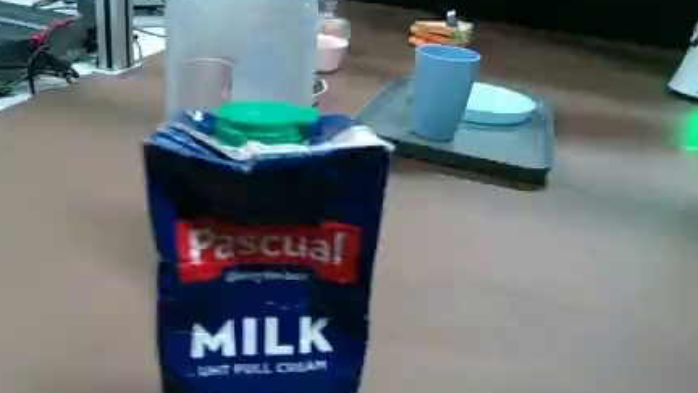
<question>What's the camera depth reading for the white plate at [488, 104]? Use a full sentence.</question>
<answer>Measured from the camera, the white plate at [488, 104] is 89.1 cm away.</answer>
